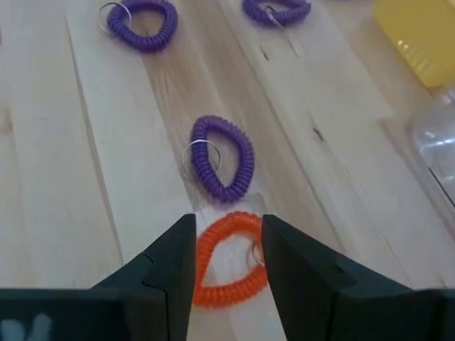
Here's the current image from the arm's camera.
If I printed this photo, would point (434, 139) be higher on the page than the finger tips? Yes.
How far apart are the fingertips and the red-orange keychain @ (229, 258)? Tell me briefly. The distance from the fingertips to the red-orange keychain @ (229, 258) is 6.2cm.
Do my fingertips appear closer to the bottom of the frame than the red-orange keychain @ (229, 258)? No.
